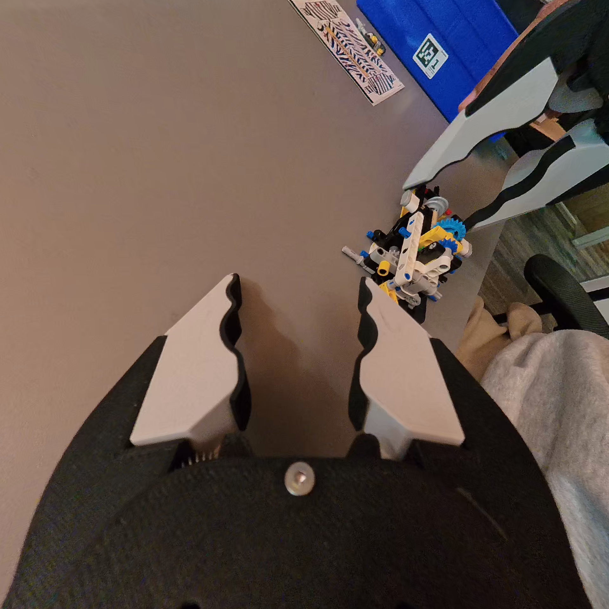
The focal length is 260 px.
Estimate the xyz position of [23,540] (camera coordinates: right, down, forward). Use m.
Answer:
(-0.096, 0.080, 0.087)

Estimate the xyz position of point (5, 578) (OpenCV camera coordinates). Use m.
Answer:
(-0.098, 0.090, 0.084)

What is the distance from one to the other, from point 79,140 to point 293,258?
13.3 cm

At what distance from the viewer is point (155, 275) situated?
0.439ft

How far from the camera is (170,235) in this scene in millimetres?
144

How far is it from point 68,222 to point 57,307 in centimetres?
4.3

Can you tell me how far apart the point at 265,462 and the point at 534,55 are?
0.227 m

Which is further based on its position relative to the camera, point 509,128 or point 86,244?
point 509,128

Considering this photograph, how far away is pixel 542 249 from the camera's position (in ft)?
7.741

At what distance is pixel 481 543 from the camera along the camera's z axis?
0.139 feet

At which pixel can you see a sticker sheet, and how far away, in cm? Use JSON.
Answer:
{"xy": [349, 49], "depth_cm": 31.6}

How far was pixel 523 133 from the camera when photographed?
0.462 meters

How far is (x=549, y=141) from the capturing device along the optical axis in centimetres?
38.7

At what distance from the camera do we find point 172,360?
81mm

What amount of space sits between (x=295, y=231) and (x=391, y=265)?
0.073 meters

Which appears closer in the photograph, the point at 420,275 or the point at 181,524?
the point at 181,524

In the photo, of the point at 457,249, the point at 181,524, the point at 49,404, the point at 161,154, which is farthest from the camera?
the point at 457,249

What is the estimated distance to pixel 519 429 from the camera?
0.199 m
